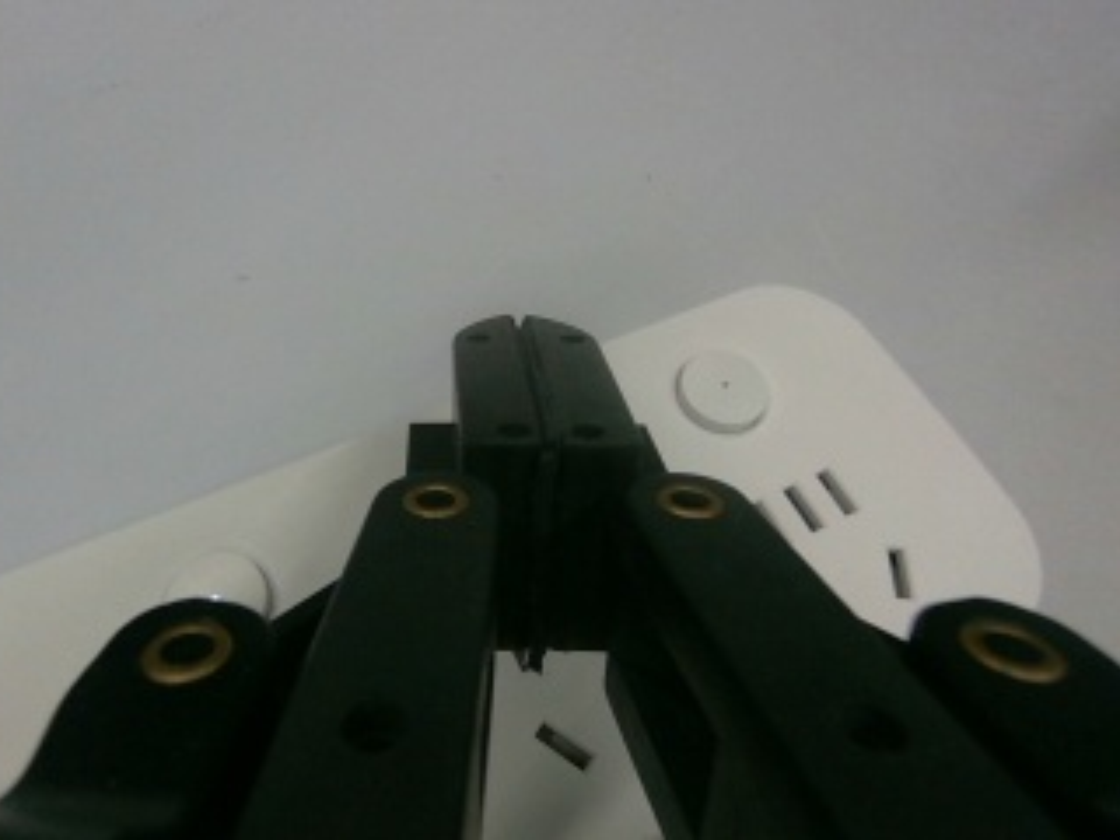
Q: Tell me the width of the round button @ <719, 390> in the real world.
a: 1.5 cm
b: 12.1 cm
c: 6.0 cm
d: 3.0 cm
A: a
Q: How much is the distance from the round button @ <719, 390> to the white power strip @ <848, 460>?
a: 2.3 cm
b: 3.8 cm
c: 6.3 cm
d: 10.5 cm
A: a
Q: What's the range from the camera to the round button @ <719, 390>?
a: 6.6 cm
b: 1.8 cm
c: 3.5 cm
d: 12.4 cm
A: d
